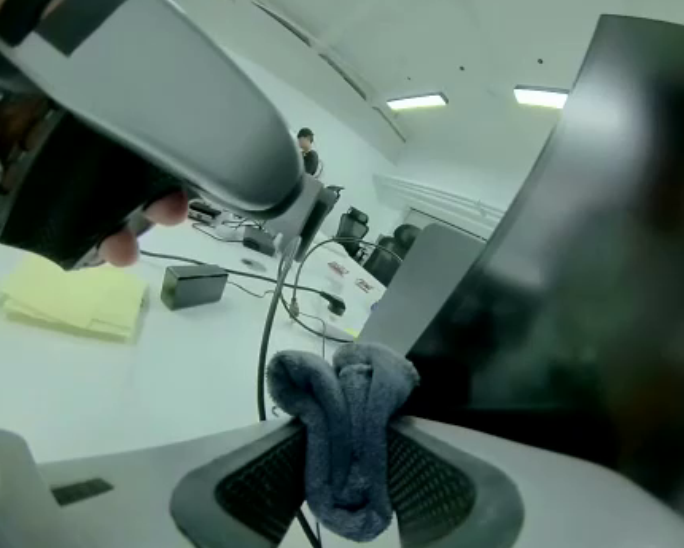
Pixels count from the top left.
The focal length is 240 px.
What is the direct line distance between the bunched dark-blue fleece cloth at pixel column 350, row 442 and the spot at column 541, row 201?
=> approx. 14.6 cm
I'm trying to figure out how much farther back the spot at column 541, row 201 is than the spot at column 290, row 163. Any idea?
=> approx. 3.4 cm
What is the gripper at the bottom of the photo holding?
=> It is holding a bunched, dark blue-grey fuzzy cloth between its two jaws.
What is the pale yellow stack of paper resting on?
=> The white table
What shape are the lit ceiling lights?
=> They are long, narrow rectangles.
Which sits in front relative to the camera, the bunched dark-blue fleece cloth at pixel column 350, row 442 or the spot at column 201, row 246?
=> the bunched dark-blue fleece cloth at pixel column 350, row 442
